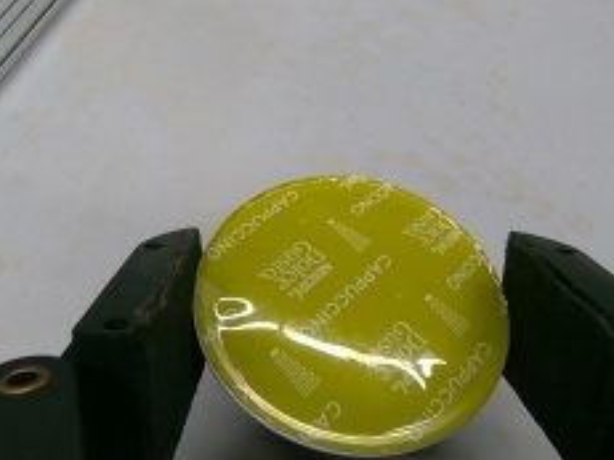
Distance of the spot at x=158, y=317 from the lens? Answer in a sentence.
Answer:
Judging by eye, the spot at x=158, y=317 is 7cm from the camera.
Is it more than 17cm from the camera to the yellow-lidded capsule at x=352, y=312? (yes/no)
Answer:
no
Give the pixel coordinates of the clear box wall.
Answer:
I can't spot any clear box wall.
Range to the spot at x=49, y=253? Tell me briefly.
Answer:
The spot at x=49, y=253 lies at roughly 14cm from the camera.
